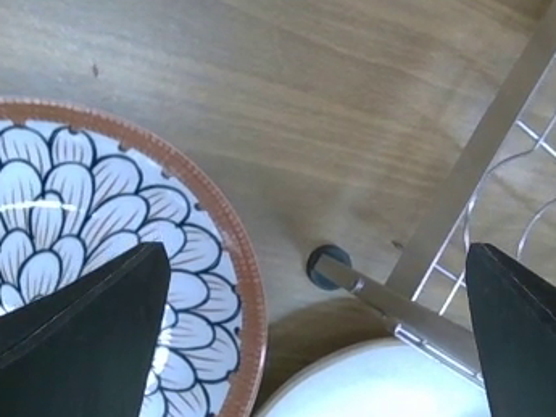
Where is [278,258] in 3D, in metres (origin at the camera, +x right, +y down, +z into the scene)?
(0.001, 0.026, 0.333)

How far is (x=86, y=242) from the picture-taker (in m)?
0.298

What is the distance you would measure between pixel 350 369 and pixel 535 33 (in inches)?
7.48

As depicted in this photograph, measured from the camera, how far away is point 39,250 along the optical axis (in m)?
0.294

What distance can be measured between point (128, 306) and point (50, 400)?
3.3cm

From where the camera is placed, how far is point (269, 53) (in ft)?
1.043

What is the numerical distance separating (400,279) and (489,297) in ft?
0.528

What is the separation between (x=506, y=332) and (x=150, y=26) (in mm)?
242

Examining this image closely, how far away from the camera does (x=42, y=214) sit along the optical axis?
0.960 feet

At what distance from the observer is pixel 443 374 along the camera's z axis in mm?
334

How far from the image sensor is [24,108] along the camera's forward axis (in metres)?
0.262

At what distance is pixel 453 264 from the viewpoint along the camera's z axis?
360 mm

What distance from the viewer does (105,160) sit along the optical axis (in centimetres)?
28.4

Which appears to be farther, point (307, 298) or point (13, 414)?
point (307, 298)

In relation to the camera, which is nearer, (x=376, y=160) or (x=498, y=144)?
(x=498, y=144)

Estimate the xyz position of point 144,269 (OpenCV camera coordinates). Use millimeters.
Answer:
(-28, 13, 136)

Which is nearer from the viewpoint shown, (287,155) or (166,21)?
(166,21)

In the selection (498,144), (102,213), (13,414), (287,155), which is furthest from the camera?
(287,155)

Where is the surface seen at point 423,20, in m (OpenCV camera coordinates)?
(0.080, -0.104, 0.336)

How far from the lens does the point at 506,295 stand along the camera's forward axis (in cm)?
11.1

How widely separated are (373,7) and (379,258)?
136 mm

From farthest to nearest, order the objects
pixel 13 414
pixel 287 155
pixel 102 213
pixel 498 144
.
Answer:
pixel 287 155, pixel 102 213, pixel 498 144, pixel 13 414
